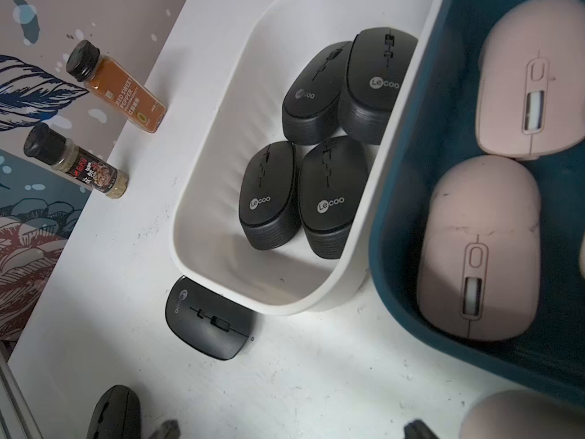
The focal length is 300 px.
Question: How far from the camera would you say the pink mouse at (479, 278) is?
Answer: approximately 16.0cm

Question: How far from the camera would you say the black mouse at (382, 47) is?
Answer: approximately 22.5cm

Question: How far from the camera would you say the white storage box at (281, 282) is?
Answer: approximately 25.7cm

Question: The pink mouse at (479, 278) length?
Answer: approximately 10.1cm

